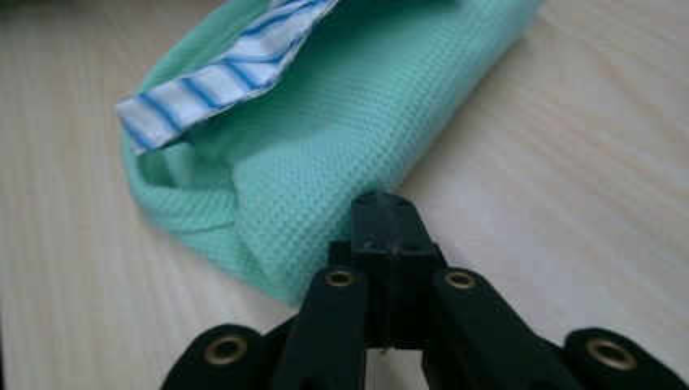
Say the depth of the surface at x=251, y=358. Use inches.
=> 2.1 inches or so.
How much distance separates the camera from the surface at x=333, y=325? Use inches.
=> 2.3 inches.
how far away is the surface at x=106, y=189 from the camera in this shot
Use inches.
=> Around 6.1 inches.
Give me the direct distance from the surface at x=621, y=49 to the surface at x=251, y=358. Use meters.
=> About 0.180 meters apart.
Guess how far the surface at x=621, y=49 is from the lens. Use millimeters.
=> Estimated at 145 millimeters.
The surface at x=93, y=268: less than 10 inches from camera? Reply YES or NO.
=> YES
